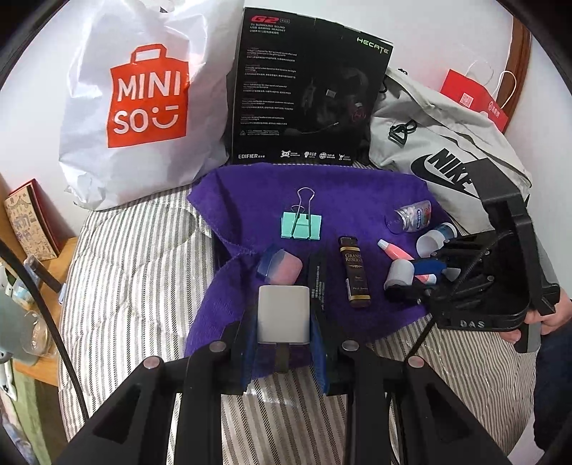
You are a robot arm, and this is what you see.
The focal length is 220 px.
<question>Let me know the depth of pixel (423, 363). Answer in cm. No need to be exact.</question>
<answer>6 cm</answer>
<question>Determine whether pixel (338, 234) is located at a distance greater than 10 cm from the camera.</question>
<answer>Yes</answer>
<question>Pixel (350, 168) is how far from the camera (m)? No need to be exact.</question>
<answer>0.28 m</answer>
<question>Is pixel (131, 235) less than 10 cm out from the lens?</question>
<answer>No</answer>
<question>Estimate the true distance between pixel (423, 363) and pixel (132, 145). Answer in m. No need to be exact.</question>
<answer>0.27 m</answer>
